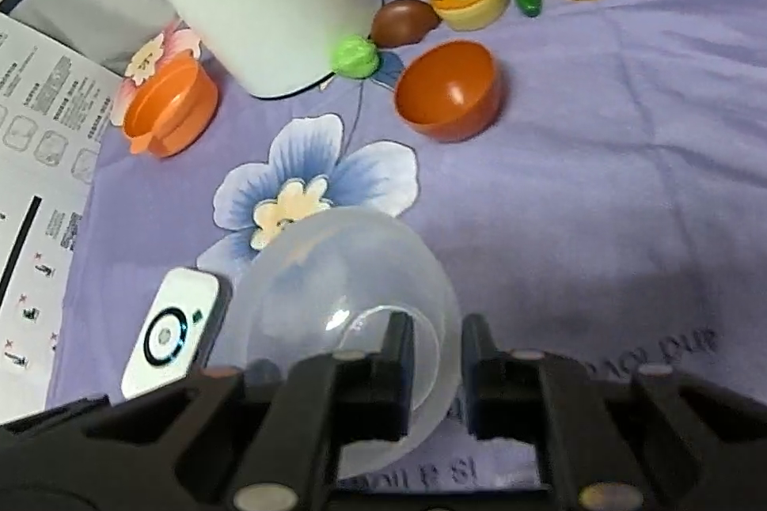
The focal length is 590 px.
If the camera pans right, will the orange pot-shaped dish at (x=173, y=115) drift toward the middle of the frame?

No.

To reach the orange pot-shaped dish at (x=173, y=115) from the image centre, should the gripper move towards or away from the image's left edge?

Towards.

